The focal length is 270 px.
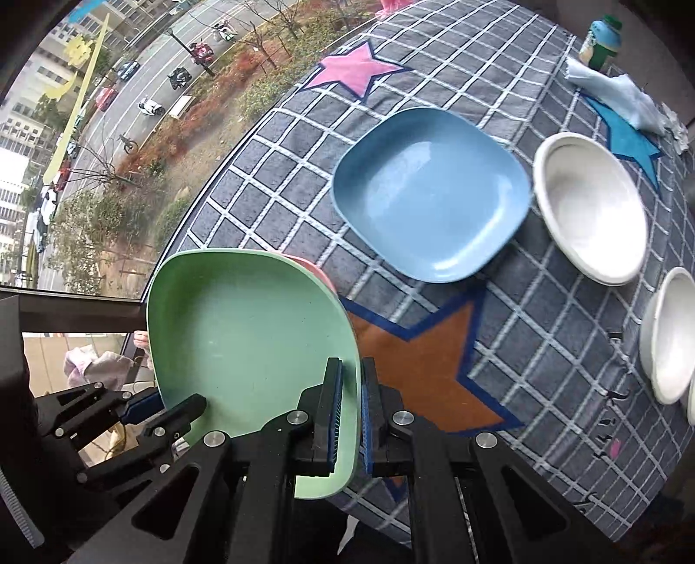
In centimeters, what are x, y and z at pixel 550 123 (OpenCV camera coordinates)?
(20.6, -17.8, 17.4)

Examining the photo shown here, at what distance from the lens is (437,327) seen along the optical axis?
19.3cm

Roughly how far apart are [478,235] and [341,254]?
0.363 feet

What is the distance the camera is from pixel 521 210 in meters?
0.161

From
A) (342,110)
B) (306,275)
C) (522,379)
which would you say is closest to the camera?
(306,275)

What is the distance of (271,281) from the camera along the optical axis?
13.5 cm

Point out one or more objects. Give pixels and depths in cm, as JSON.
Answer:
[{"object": "bench", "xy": [542, 329], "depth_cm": 17.3}]

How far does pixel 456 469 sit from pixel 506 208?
0.190m

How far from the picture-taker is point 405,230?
203 millimetres

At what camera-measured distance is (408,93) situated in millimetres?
210

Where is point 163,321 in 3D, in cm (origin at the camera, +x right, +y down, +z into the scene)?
(-12.2, 1.7, 14.3)

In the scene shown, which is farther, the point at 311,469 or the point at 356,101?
the point at 356,101

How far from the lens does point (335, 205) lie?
194mm

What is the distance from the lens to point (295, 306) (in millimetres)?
134

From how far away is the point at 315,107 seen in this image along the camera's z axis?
0.225 metres

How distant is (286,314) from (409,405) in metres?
0.122

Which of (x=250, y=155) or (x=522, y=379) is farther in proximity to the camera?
(x=250, y=155)

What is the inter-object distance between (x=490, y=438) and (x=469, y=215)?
17.6 centimetres
